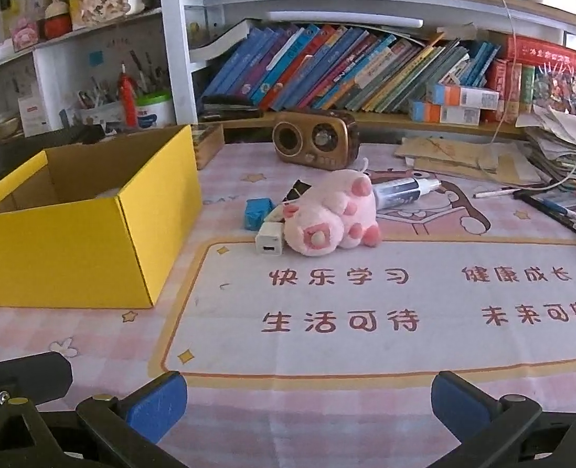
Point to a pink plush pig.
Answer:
(327, 219)

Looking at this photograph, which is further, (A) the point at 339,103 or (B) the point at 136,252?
(A) the point at 339,103

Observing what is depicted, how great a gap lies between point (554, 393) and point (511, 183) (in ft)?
1.35

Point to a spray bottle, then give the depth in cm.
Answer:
(403, 191), 48.5 cm

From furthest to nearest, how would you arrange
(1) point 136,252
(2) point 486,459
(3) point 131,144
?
(3) point 131,144 > (1) point 136,252 > (2) point 486,459

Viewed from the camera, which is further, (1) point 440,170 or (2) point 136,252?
(1) point 440,170

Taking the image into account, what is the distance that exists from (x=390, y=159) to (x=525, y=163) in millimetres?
260

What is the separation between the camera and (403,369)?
0.27 m

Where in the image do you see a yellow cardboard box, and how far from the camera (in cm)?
(75,248), 31.5 cm

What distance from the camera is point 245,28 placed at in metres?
0.70

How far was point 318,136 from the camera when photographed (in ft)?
1.93

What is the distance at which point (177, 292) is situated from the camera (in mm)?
371

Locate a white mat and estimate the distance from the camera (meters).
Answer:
(401, 311), 0.329 meters

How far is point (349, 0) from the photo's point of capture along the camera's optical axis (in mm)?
736

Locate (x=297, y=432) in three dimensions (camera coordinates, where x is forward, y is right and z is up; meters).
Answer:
(0.243, 0.005, -0.135)

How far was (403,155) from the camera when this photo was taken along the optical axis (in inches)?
25.90

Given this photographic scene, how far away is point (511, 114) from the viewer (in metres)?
0.72

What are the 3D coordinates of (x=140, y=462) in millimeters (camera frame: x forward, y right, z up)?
(59, -28, -41)

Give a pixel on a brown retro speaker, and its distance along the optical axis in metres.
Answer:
(315, 138), 0.597 metres

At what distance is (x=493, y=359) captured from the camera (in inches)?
10.70

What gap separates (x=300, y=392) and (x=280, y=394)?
14mm

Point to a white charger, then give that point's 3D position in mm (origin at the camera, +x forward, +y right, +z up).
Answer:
(269, 244), at (409, -19, -10)

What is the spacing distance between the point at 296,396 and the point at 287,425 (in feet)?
0.07
